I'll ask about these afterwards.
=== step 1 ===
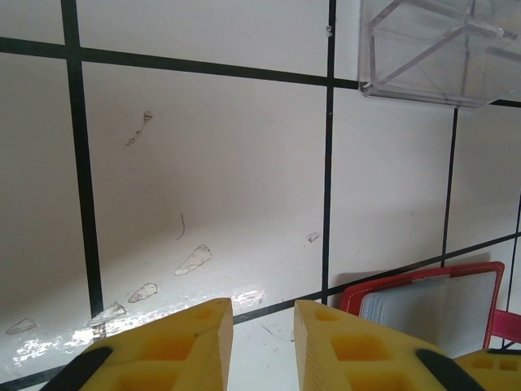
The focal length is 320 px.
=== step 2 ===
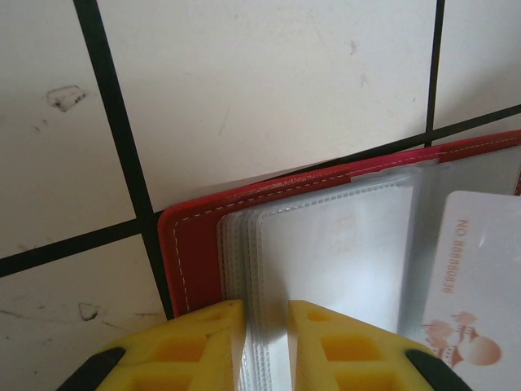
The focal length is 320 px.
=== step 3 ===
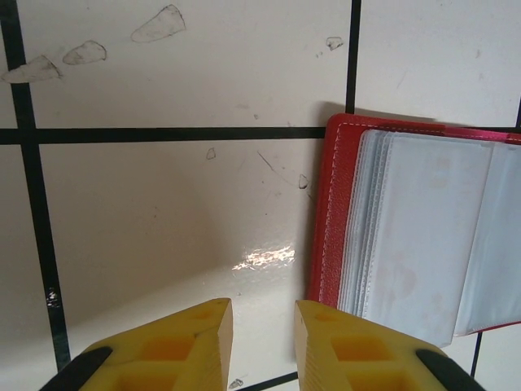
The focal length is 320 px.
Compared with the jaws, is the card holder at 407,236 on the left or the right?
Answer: Right
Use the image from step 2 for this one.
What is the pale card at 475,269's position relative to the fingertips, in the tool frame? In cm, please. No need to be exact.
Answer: 6 centimetres right, 1 centimetre up, 1 centimetre forward
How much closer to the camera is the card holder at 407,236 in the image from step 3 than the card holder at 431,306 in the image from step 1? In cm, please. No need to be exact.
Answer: 6 centimetres
